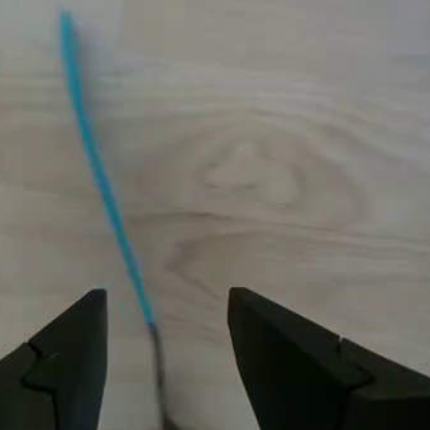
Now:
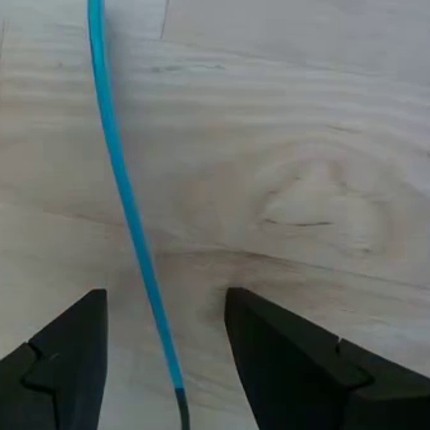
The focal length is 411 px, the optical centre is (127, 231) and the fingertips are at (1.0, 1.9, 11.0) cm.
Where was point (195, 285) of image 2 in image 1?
[158, 242]
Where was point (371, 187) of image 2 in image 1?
[287, 157]
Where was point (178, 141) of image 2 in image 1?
[139, 128]
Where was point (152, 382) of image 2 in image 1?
[126, 323]
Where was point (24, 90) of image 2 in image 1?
[11, 95]
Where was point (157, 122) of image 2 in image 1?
[121, 114]
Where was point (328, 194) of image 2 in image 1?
[255, 163]
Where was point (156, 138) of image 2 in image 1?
[121, 127]
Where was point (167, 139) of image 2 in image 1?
[130, 127]
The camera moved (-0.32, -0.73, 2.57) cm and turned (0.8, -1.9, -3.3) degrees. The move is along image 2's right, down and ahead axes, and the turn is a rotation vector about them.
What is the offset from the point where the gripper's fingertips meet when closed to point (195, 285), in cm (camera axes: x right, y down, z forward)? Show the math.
Same point in image 1: (158, 242)
Lens distortion: small
With the camera's turn undone = (158, 242) rotated by (-0.8, 1.9, 3.3) degrees = (171, 250)
Parallax in y = 250 - 285 = -35 px
Pixels from centre = 250 - 231 = 19 px
Depth = (focal length * move down - pixels from centre * move ahead) / parallax = (411 * (-0.73) - 19 * 2.57) / (-35) = (-300.03 - 48.83) / (-35) = -348.86 / (-35) = 10.0 cm
Right of the camera = (x - centre x) * depth / focal length = (195 - 127) * 10.0 / 411 = 1.7 cm
Down from the camera = (y - centre y) * depth / focal length = (285 - 231) * 10.0 / 411 = 1.3 cm
Offset = (right, down, depth) - fingertips = (1.7, 1.3, 10.0) - (1.0, 1.9, 11.0) = (0.7, -0.6, -1.0) cm
Would the fingertips close on that exact spot? yes
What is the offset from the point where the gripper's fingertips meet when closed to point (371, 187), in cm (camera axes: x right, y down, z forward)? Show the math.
Same point in image 1: (287, 157)
Lens distortion: small
With the camera's turn undone = (287, 157) rotated by (-0.8, 1.9, 3.3) degrees = (306, 172)
Parallax in x = 306 - 371 = -65 px
Pixels from centre = 306 - 127 = 179 px
Depth = (focal length * move right - pixels from centre * move ahead) / parallax = (411 * (-0.32) - 179 * 2.57) / (-65) = (-131.52 - 460.03) / (-65) = -591.55 / (-65) = 9.1 cm
Right of the camera = (x - centre x) * depth / focal length = (371 - 127) * 9.1 / 411 = 5.4 cm
Down from the camera = (y - centre y) * depth / focal length = (187 - 231) * 9.1 / 411 = -1.0 cm
Offset = (right, down, depth) - fingertips = (5.4, -1.0, 9.1) - (1.0, 1.9, 11.0) = (4.4, -2.9, -1.9) cm
Would the fingertips close on that exact spot? no
